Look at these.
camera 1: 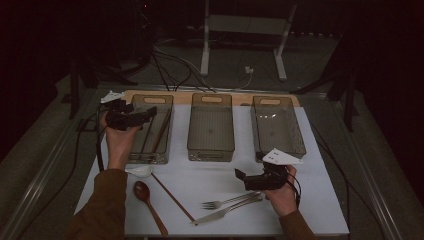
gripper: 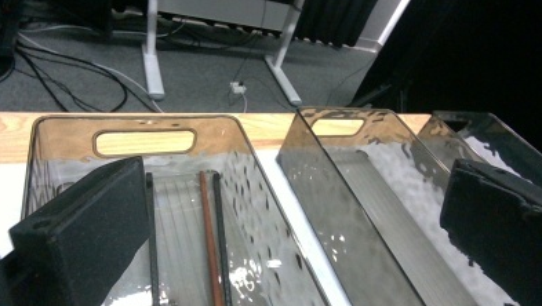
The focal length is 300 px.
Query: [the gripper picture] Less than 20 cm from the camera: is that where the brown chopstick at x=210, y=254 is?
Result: No.
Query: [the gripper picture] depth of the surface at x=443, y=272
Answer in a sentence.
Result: I'd say 32.6 cm.
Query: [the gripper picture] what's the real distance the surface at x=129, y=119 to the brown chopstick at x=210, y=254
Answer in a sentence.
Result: My estimate is 12.9 cm.
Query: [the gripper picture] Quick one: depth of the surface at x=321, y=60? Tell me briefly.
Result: Around 221.5 cm.
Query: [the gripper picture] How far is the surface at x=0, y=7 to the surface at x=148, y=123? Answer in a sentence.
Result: I get 147.5 cm.
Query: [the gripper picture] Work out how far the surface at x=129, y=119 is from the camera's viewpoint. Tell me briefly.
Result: Depth: 23.6 cm.
